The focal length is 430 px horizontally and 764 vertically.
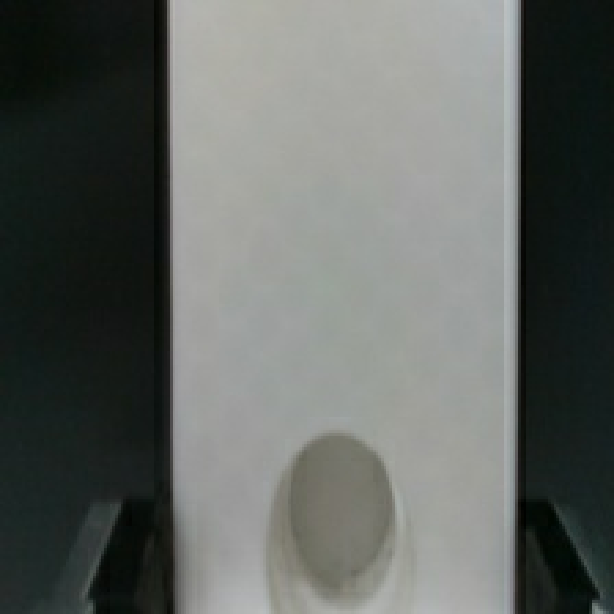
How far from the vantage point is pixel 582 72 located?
0.120 meters

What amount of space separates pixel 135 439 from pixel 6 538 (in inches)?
1.21

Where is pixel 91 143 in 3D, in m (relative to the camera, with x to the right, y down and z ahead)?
(-0.051, -0.021, 0.102)

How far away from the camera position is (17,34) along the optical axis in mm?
99

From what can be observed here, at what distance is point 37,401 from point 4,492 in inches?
0.54

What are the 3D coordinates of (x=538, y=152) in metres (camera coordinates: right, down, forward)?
(0.062, -0.023, 0.119)

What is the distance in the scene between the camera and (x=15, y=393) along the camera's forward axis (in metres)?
0.100

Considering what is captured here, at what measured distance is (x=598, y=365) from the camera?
123mm

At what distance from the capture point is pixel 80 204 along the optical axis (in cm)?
10.2

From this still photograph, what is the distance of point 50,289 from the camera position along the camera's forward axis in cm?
10.1

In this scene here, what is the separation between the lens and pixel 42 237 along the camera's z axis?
0.101m

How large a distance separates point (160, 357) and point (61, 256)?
2.6 centimetres

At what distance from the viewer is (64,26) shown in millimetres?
100

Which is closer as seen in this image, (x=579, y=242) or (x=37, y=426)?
(x=37, y=426)

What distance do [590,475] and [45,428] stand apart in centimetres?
14.3

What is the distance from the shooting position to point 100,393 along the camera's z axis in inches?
4.05

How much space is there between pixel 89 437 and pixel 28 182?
3.6 centimetres

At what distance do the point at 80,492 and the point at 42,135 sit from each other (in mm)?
47

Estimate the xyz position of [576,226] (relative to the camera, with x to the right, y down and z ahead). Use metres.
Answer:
(0.074, -0.012, 0.121)

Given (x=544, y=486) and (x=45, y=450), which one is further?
(x=544, y=486)
